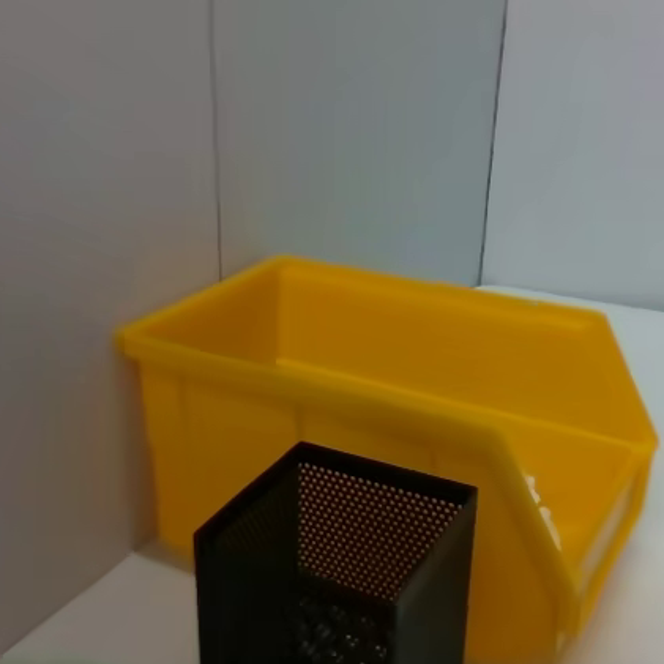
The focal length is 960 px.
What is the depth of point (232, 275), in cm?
50.9
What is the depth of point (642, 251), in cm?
80.5
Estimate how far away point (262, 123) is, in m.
0.502
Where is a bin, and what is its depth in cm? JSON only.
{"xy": [484, 390], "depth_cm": 49.0}
